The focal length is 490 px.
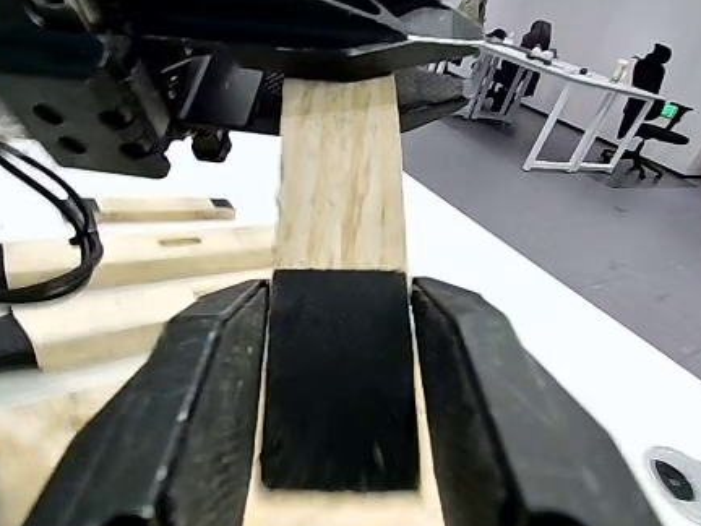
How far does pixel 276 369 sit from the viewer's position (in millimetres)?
94

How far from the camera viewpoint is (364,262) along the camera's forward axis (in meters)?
0.106

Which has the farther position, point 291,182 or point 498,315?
point 291,182

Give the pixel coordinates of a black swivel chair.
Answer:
(664,125)

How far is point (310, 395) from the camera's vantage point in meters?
0.092

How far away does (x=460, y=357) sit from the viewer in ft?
0.226

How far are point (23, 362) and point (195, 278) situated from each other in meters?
0.116

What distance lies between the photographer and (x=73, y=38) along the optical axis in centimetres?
11.4

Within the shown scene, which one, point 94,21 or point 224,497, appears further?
point 94,21

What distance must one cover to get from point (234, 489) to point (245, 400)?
14mm

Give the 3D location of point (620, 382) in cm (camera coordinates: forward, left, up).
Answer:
(38.8, -21.1, -9.3)

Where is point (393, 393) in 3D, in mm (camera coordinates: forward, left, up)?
(93, -8, -25)

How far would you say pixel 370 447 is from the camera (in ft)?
0.288

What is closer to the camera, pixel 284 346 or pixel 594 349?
pixel 284 346

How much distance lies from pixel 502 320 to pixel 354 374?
31 millimetres

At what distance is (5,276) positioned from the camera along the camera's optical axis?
0.277 m

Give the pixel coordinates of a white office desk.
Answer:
[560,86]

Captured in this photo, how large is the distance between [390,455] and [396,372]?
0.049 feet

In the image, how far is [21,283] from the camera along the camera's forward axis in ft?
0.931
